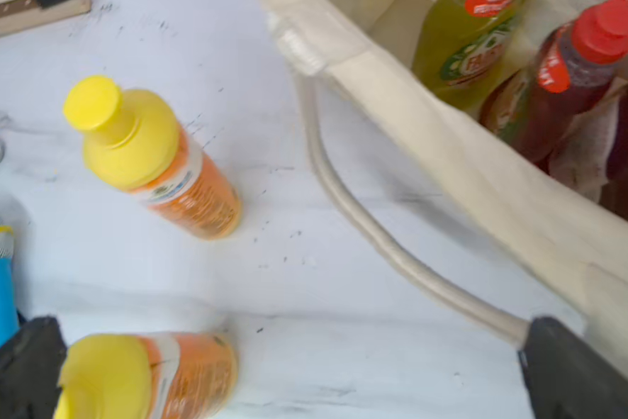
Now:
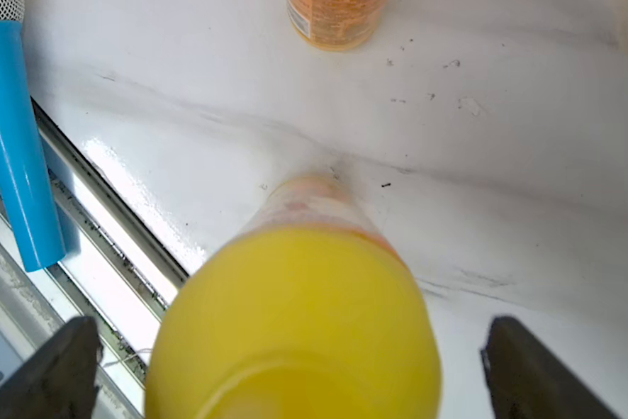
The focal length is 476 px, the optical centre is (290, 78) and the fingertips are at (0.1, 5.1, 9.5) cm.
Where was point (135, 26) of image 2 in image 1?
[88, 245]
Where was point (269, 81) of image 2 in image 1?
[177, 268]
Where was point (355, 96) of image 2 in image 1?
[234, 268]
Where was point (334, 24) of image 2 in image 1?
[196, 226]
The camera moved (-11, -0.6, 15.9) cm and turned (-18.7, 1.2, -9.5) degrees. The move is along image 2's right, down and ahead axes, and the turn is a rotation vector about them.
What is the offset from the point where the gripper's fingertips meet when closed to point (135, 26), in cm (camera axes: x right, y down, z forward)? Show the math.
Same point in image 1: (88, 245)
Lens distortion: small
Corrected for the turn = (88, 245) rotated by (18.7, -1.2, 9.5) degrees = (74, 50)
Disparity in x = 74 − 135 = -61 px
Pixels from centre = 74 − 290 = -216 px
Depth = (focal length × move right − pixels from centre × move ahead) / disparity = (476 × (-11) − (-216) × 15.9) / (-61) = (-5236 − (-3434.4)) / (-61) = -1801.6 / (-61) = 29.5 cm
Right of the camera ≈ -9.6 cm
Down from the camera ≈ -3.0 cm
Offset = (right, down, depth) − fingertips = (-9.6, -3.0, 29.5) − (0.1, 5.1, 9.5) = (-9.7, -8.1, 20.0) cm
Between the fingers? no
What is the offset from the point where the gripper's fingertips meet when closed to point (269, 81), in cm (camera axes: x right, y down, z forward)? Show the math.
Same point in image 1: (177, 268)
Lens distortion: small
Corrected for the turn = (177, 268) rotated by (18.7, -1.2, 9.5) degrees = (158, 84)
Disparity in x = 158 − 269 = -111 px
Pixels from centre = 158 − 290 = -132 px
Depth = (focal length × move right − pixels from centre × move ahead) / disparity = (476 × (-11) − (-132) × 15.9) / (-111) = (-5236 − (-2098.8)) / (-111) = -3137.2 / (-111) = 28.3 cm
Right of the camera = (x − centre x) × depth / focal length = (269 − 290) × 28.3 / 476 = -1.2 cm
Down from the camera = (y − centre y) × depth / focal length = (81 − 78) × 28.3 / 476 = 0.2 cm
Offset = (right, down, depth) − fingertips = (-1.2, 0.2, 28.3) − (0.1, 5.1, 9.5) = (-1.3, -4.9, 18.8) cm
Between the fingers? no
